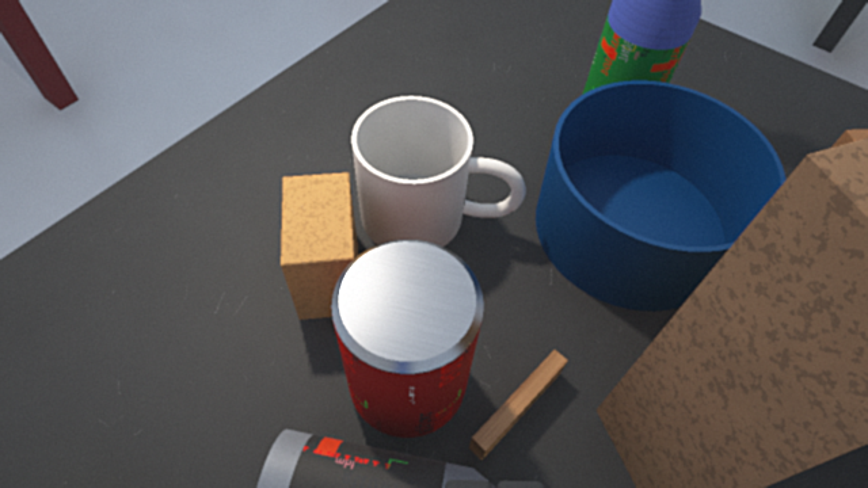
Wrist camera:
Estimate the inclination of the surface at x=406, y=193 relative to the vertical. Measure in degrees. 0 degrees
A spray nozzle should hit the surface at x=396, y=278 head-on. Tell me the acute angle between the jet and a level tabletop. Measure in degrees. 90 degrees
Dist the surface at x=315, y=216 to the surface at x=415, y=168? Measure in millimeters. 127 millimeters
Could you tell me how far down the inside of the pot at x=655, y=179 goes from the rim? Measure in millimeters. 73 millimeters
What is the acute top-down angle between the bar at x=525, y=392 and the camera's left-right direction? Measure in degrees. 46 degrees
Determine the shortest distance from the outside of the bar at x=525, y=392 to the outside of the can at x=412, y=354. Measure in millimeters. 19 millimeters
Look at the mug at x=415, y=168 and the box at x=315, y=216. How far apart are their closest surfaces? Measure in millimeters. 7 millimeters
